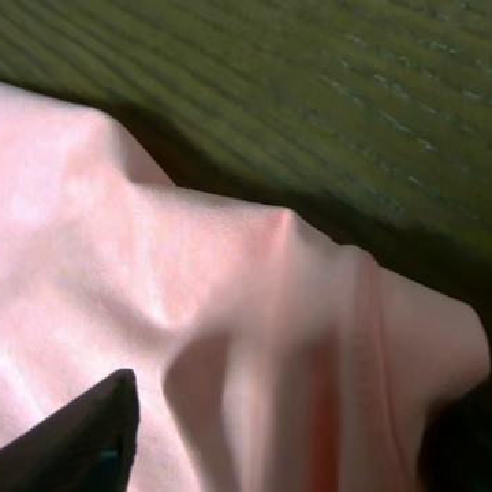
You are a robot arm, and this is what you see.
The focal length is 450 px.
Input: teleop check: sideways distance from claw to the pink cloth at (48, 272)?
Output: I'd say 6.9 cm left.
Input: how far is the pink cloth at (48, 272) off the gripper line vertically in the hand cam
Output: 0.9 cm up in the wrist view.
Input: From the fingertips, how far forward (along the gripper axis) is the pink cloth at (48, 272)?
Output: I'd say 4.3 cm.
